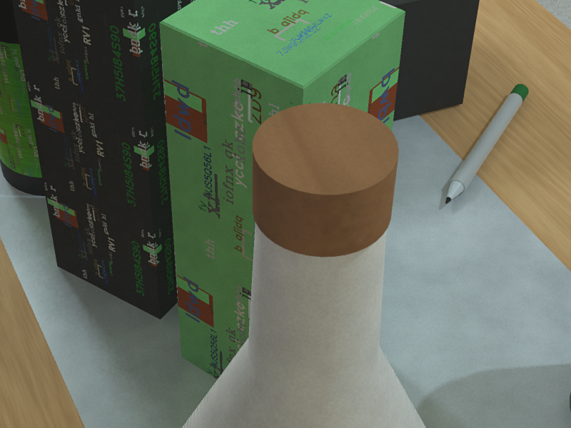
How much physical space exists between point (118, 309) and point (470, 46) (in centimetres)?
29.2

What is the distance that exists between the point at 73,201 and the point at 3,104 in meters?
0.093

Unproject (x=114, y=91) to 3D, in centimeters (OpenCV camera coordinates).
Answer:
(-7.8, -5.6, 49.4)

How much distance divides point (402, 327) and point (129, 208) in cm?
16.3

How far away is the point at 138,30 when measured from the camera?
46.3 centimetres

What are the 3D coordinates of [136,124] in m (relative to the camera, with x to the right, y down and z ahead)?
(-0.069, -0.042, 0.499)

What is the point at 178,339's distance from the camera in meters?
0.577

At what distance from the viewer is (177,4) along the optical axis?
482 mm

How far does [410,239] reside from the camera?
0.639 m

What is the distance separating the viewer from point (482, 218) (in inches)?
25.73

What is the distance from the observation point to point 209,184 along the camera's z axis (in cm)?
46.7

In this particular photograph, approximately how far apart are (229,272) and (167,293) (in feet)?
0.313

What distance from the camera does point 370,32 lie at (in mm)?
426

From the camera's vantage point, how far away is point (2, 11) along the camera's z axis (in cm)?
57.3

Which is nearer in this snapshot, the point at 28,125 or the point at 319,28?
the point at 319,28

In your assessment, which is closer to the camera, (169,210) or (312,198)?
(312,198)

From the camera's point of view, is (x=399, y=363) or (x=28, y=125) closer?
(x=399, y=363)
